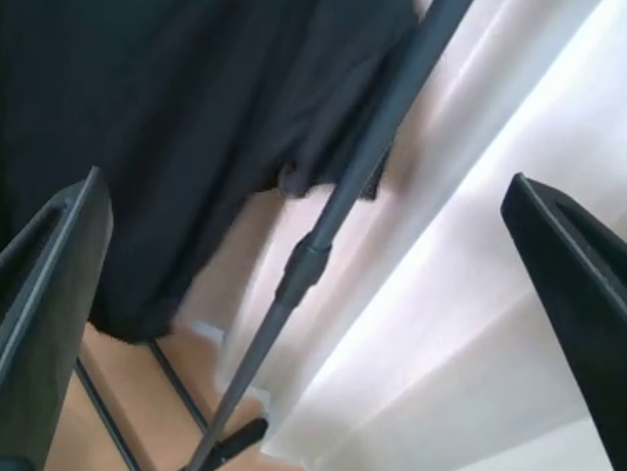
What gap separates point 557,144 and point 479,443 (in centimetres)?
41.3

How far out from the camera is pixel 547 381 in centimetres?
55.7

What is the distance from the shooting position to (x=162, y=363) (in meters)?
1.179

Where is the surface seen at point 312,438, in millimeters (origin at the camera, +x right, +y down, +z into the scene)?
(-5, 401, 1079)

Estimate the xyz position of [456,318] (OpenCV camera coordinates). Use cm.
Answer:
(16.1, 9.4, 63.4)

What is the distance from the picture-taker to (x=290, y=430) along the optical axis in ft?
3.572

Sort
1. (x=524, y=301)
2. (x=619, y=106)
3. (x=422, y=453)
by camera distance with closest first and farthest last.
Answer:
(x=619, y=106) < (x=524, y=301) < (x=422, y=453)

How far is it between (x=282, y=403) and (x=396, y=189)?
63.7 centimetres

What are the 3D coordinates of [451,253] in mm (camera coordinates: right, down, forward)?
(144, 18, 588)

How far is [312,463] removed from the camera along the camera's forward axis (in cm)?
116.5

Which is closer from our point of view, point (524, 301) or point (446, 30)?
point (446, 30)

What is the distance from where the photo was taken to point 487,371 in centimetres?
62.7

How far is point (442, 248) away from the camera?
59.3 centimetres

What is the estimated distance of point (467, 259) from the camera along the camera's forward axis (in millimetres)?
572

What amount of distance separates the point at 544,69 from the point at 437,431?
51.6cm

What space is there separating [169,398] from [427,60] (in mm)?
1063

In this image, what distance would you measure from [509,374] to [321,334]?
34.6 centimetres

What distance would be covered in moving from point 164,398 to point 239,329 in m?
0.224

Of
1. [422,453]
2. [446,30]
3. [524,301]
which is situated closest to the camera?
[446,30]

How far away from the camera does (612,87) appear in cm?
37.9

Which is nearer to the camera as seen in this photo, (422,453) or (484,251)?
(484,251)

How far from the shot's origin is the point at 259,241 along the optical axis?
90.2 cm

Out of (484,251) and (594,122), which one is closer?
(594,122)
